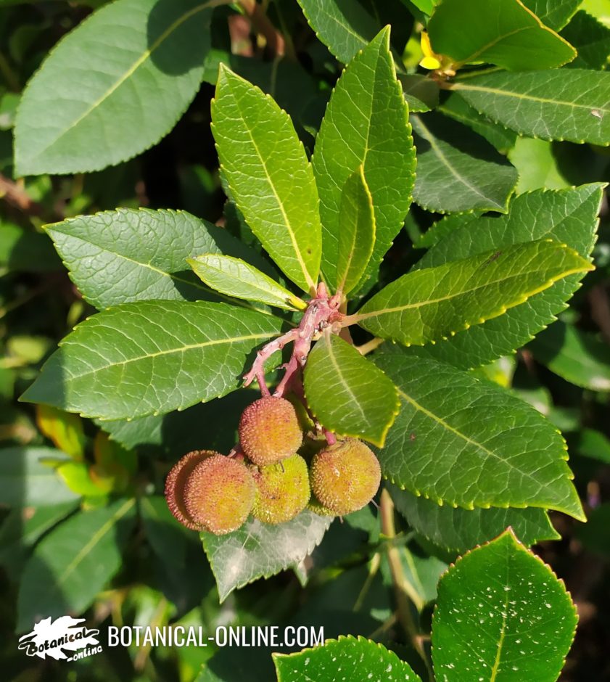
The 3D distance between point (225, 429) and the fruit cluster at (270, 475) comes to 7.7 cm.
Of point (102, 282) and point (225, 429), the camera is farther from point (225, 429).
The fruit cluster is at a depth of 27.7 cm.
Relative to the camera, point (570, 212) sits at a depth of 29.9 cm.
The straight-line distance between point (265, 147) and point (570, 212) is 9.0 cm.
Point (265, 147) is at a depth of 27.7 cm.
